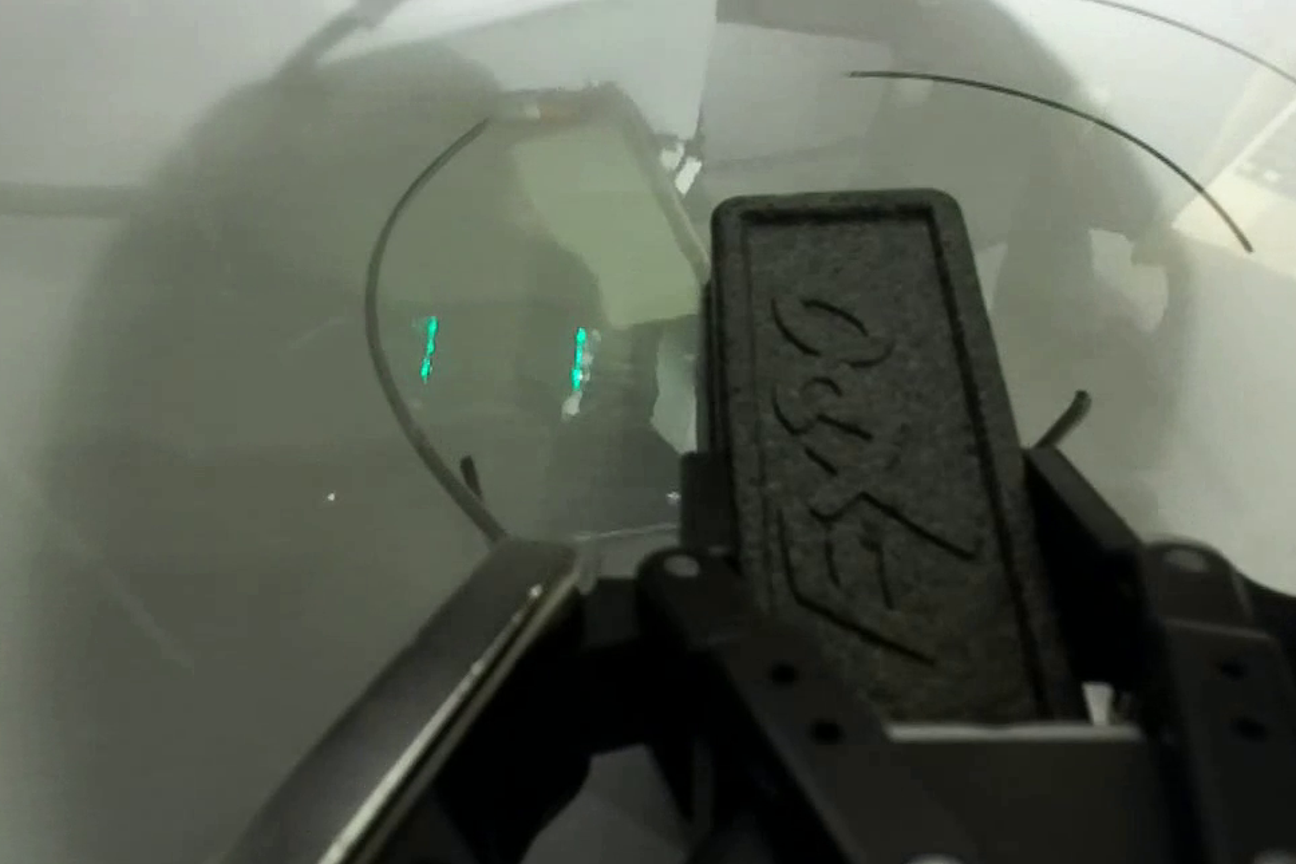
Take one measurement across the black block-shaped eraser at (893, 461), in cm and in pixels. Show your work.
True size: about 4.7 cm
Edge pixels: (731, 501), (1014, 432)
Size in pixels = sqrt((1014 - 731)^2 + (501 - 432)^2) = 291 px
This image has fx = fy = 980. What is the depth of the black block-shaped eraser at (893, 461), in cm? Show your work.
Distance from the camera = focal length * true size / size in pixels = 980 * 4.7 / 291 = 15.8 cm
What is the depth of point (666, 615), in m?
0.11
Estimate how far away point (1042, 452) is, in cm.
16.1
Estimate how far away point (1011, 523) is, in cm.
14.5
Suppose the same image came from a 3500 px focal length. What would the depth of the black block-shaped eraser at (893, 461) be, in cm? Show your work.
Distance from the camera = focal length * true size / size in pixels = 3500 * 4.7 / 291 = 56.5 cm
